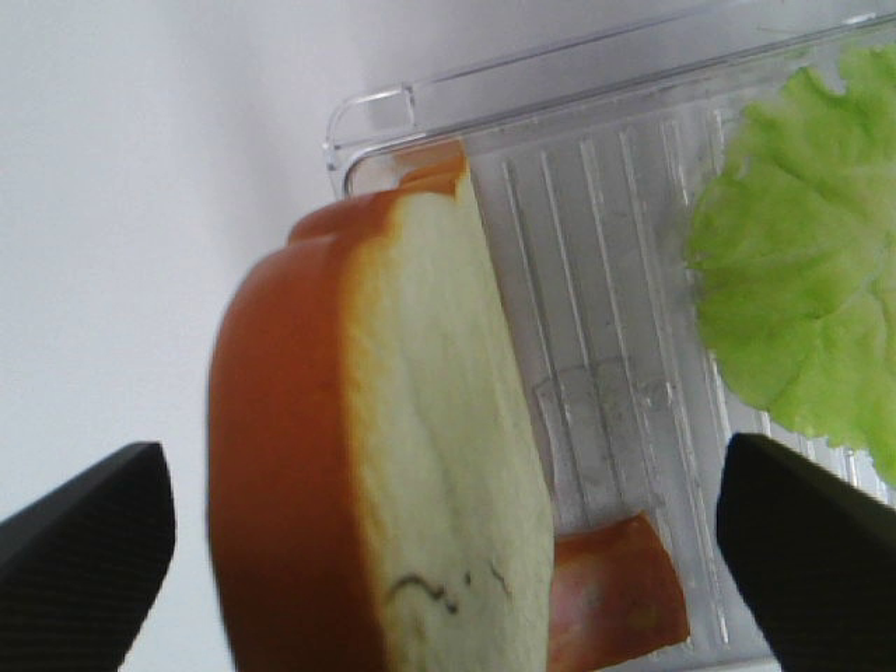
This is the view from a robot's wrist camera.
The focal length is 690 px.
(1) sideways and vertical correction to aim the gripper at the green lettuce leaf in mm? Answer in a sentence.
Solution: To center the green lettuce leaf on the tool axis, the gripper moves 89 mm to the right and 24 mm up.
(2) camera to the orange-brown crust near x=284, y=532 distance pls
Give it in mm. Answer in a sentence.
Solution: Looking through the camera, the orange-brown crust near x=284, y=532 is about 71 mm away.
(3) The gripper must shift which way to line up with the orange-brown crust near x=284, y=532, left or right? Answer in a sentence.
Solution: Measured against the claw, the orange-brown crust near x=284, y=532 lies left.
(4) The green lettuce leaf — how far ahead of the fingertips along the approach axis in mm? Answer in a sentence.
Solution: Only counting the approach direction, the green lettuce leaf is forward of the fingertip plane by 68 mm.
